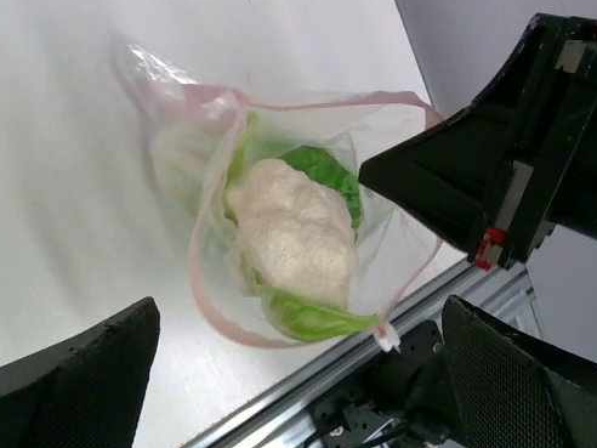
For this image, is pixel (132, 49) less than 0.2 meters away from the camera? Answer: No
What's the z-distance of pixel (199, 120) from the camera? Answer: 45.5 centimeters
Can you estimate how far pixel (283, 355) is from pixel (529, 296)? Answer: 42.1 centimeters
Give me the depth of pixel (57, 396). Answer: 8.8 centimeters
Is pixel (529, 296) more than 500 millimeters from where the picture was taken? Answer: Yes
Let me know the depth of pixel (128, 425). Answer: 12.1 centimeters
